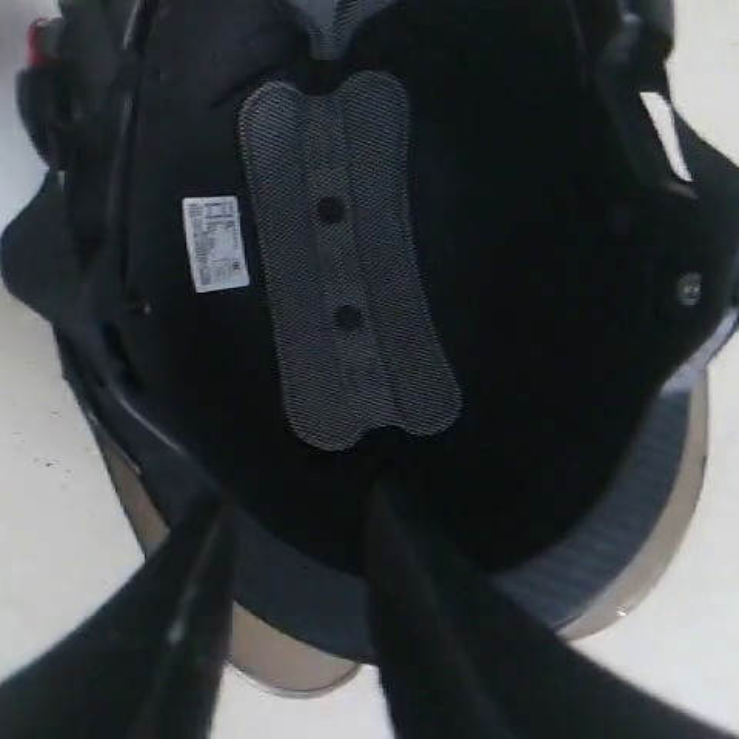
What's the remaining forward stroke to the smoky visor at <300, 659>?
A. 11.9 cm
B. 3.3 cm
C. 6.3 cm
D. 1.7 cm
A
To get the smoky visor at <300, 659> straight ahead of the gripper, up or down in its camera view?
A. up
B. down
B
